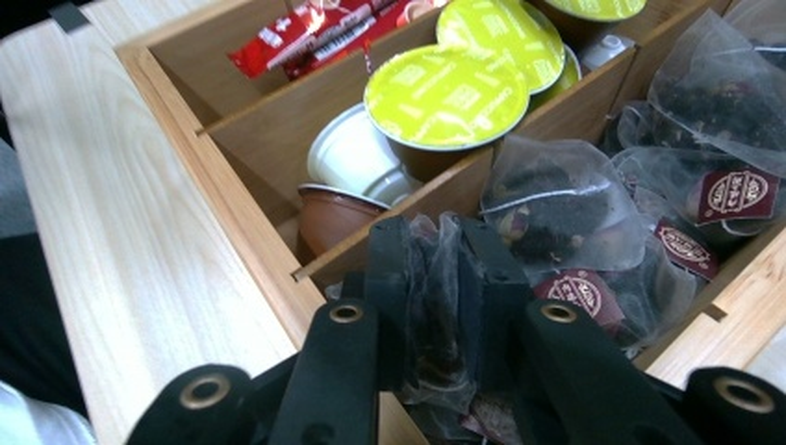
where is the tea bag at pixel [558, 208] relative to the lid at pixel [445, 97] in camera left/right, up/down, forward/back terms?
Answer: Right: 3.6 cm, down: 3.5 cm, forward: 0.0 cm
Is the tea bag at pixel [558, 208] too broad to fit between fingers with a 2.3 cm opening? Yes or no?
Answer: Yes
